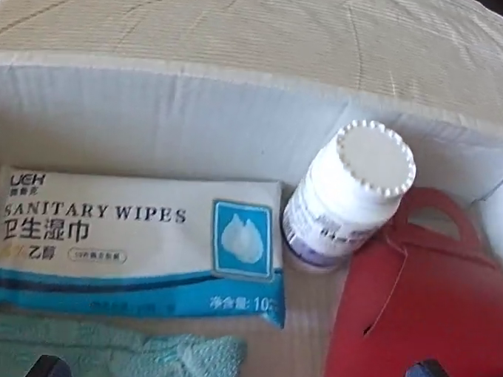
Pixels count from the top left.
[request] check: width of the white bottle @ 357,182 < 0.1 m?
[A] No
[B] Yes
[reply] B
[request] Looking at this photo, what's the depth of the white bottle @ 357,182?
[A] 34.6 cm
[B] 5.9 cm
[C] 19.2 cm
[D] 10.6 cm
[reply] C
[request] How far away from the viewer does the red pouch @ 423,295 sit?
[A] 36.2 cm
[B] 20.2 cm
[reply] B
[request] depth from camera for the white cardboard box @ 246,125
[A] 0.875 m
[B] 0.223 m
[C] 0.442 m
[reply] B
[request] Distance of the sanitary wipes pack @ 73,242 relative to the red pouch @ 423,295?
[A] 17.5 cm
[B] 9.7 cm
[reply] A
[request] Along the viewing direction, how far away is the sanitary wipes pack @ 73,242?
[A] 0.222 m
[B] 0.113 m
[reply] A
